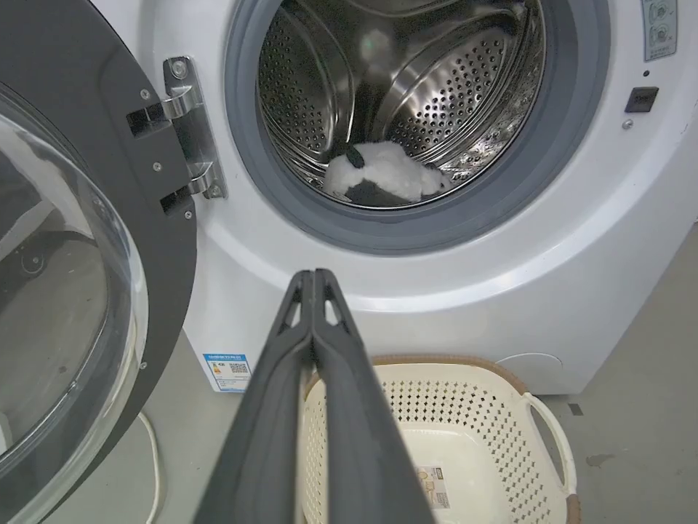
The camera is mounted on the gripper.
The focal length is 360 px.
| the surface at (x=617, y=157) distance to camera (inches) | 14.2 |
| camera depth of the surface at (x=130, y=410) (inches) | 12.8 |
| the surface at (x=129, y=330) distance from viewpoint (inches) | 9.2 |
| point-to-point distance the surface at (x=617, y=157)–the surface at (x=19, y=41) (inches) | 19.2 |
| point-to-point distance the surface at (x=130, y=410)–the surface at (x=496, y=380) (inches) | 17.6 |
